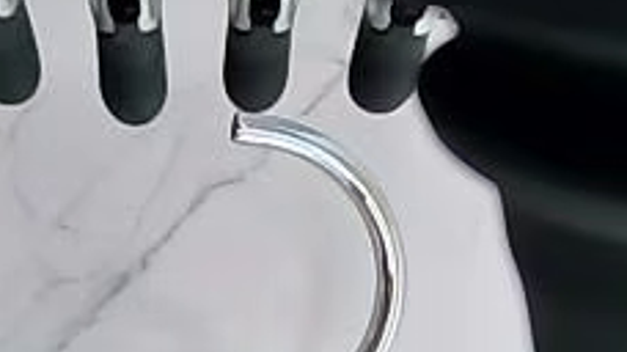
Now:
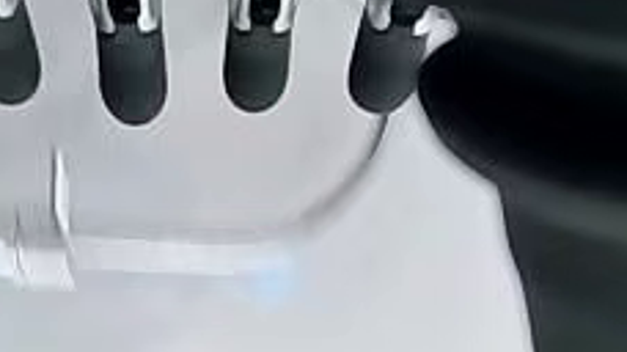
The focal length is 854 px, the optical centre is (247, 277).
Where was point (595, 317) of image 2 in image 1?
on the gripper
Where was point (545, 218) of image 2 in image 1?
on the gripper
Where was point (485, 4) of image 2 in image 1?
on the gripper
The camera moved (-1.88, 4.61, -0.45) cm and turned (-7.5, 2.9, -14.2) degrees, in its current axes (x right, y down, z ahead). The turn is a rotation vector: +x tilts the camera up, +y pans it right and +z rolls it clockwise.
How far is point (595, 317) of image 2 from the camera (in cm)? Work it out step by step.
Same point in image 1: it moves with the camera, so can't triangulate
Depth ≈ 6.5 cm
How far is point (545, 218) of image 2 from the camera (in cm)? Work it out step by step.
Same point in image 1: it moves with the camera, so can't triangulate
Depth ≈ 6.3 cm
